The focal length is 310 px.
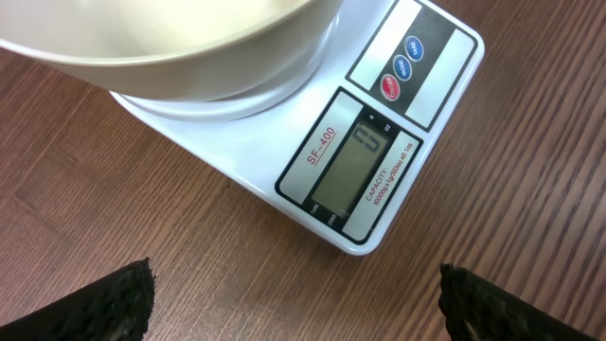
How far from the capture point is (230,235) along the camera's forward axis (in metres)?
0.18

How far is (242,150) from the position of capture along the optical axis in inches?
6.37

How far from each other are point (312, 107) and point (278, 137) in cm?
2.5

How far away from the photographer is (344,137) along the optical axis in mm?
166

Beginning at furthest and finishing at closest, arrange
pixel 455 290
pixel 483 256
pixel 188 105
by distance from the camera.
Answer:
pixel 483 256, pixel 188 105, pixel 455 290

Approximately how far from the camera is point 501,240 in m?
0.18

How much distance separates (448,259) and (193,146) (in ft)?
0.51

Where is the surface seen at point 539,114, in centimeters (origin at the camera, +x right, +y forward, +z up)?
(14.8, 19.1, 3.6)

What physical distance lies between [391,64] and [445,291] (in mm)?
125

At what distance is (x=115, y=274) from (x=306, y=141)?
0.348ft

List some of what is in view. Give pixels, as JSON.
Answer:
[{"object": "bowl", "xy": [158, 50]}]

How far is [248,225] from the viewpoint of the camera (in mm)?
177

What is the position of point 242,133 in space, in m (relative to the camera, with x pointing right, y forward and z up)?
(-0.032, 0.163, 0.020)

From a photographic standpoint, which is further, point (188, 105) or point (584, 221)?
point (584, 221)

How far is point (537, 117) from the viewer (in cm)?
19.1

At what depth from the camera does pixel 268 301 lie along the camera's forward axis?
16.9cm

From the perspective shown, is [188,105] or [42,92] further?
[42,92]

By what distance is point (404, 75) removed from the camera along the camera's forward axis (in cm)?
17.4
